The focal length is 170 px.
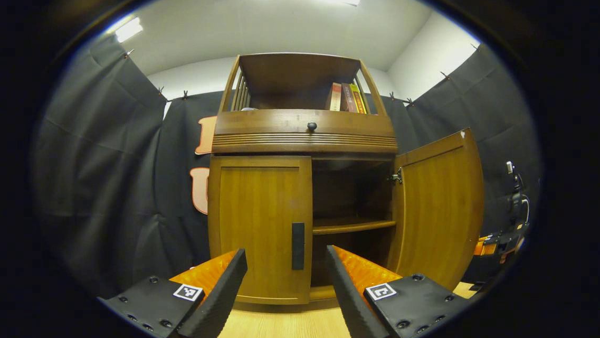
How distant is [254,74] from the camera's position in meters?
0.72

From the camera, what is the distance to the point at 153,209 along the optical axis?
0.69m

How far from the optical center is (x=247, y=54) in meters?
0.60

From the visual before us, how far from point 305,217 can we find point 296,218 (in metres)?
0.03

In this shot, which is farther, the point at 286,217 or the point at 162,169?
the point at 162,169

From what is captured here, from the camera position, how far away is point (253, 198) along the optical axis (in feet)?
1.34

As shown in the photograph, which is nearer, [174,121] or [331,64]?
[331,64]

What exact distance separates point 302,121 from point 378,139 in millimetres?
245

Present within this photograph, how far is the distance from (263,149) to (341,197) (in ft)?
1.83

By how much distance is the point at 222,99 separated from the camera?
49.2 cm

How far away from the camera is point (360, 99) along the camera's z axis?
2.147ft

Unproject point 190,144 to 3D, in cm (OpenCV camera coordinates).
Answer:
(-73.0, -19.3, 94.8)

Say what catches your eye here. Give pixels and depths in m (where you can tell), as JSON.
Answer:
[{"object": "small round dark knob", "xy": [311, 126], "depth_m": 0.452}, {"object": "pale wood-grain floor", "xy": [285, 334]}]

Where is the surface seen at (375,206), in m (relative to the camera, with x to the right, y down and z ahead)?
(0.298, 0.162, 0.601)

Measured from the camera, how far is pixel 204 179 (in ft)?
3.00

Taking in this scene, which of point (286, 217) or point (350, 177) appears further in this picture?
point (350, 177)

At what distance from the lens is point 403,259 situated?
0.35 m
